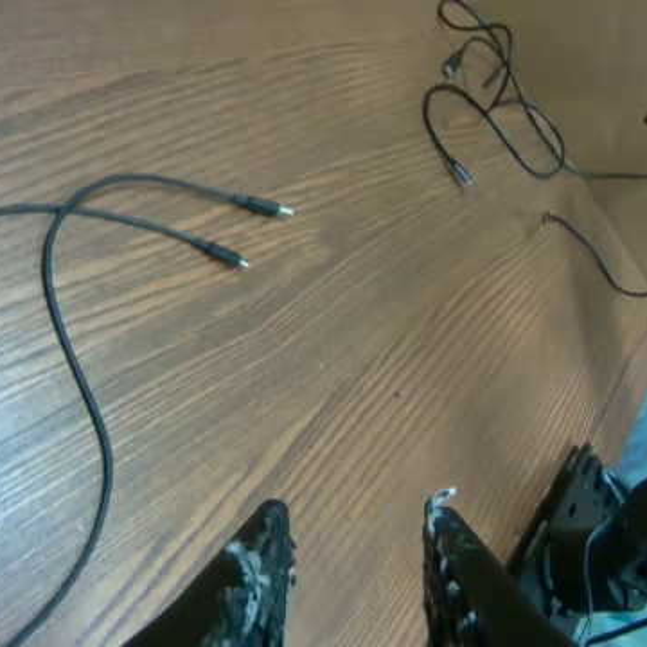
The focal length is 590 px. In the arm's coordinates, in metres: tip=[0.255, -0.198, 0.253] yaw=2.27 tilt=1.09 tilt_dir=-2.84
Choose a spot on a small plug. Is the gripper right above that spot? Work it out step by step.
Small plug: at (257, 205)
Spot straight below the gripper: (35, 599)
Offset right in the picture ≈ 0.087 m
Offset up in the picture ≈ 0.284 m
Picture right, in the arm's axes = (cos(yaw), sin(yaw)) = (cos(2.27), sin(2.27)) = (-0.644, 0.765)
Picture up, in the arm's axes = (-sin(yaw), cos(yaw)) = (-0.765, -0.644)
Move = offset right · picture right + offset up · picture up = 0.087 · (-0.644, 0.765) + 0.284 · (-0.765, -0.644) = (-0.273, -0.116) m
Target = tip + move = (0.255, -0.198) + (-0.273, -0.116) = (-0.018, -0.314) m
Length of the move = √((-0.273)² + (-0.116)²) = 0.297 m
Lined up (within 0.02 m)? 0.297 ≥ 0.02, so no
